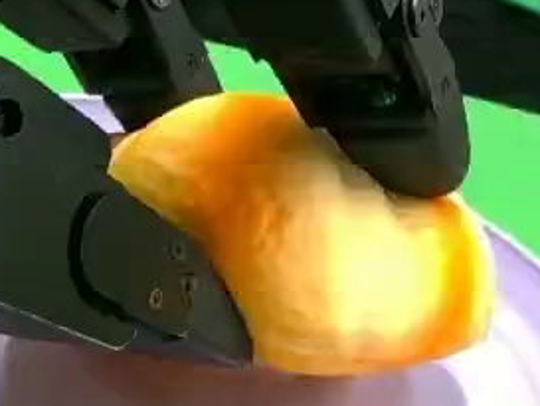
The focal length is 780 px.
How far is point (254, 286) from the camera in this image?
0.14 meters

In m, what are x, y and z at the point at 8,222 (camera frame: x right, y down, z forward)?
(-0.031, 0.002, 0.097)

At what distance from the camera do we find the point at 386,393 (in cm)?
19.0

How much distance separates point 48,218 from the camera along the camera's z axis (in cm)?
10.2

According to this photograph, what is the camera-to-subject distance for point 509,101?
89.5 centimetres

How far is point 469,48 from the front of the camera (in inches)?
34.07

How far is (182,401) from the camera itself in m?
0.17

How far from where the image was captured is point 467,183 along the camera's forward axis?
36.7 cm

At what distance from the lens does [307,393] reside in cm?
18.4

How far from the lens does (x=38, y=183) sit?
0.10 metres

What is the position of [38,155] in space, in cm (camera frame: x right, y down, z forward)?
(-2.9, -0.6, 10.1)
